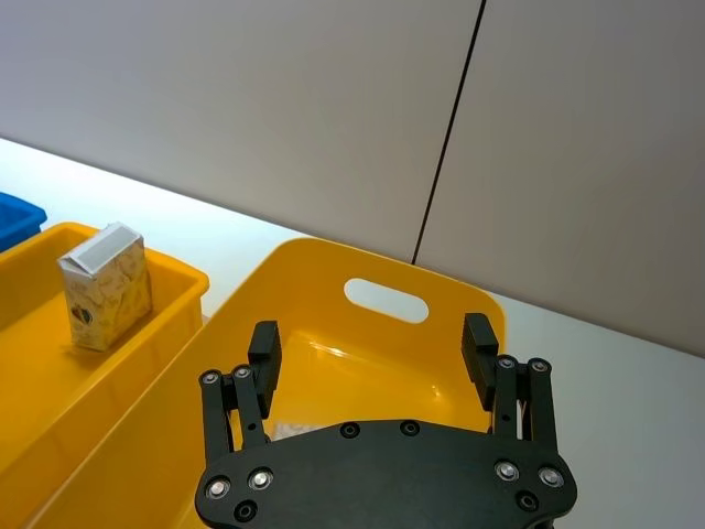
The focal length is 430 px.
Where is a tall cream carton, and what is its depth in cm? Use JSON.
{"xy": [106, 287], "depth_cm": 35.5}
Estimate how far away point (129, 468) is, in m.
0.245
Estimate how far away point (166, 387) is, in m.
0.264
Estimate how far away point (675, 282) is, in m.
0.486
